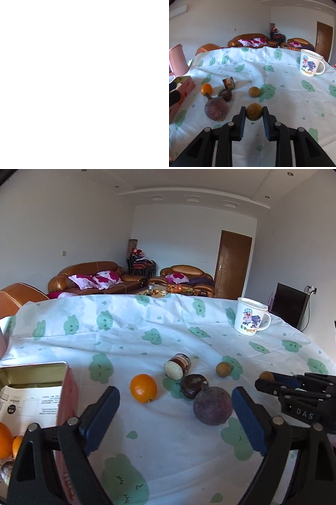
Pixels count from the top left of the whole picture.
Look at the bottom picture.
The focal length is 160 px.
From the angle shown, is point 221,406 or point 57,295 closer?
point 221,406

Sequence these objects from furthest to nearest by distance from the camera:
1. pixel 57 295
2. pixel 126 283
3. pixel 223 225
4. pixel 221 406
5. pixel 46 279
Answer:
pixel 223 225, pixel 126 283, pixel 46 279, pixel 57 295, pixel 221 406

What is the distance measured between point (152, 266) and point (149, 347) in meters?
4.176

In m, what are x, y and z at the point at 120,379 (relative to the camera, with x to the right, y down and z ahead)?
(-0.073, 0.065, 0.228)

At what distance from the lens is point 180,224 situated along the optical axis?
11.802 feet

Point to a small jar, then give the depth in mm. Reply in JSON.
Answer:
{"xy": [177, 369], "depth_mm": 231}

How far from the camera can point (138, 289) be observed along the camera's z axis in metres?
3.187

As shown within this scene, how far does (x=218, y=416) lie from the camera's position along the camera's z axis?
153 millimetres

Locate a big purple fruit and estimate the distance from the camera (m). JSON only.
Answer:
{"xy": [213, 406], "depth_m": 0.155}

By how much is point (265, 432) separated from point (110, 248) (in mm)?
4215

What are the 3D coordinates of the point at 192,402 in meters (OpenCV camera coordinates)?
(0.033, 0.091, 0.204)

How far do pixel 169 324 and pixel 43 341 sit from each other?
327 millimetres

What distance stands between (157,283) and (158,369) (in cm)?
339.2

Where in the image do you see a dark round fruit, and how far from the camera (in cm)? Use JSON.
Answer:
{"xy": [194, 385], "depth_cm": 20.6}

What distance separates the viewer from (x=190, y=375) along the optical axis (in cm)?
22.1

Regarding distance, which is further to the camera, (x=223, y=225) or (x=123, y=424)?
(x=223, y=225)

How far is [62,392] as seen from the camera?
0.133m

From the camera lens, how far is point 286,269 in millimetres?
1857

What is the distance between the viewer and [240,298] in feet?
1.454

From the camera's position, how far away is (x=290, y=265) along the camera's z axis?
66.89 inches
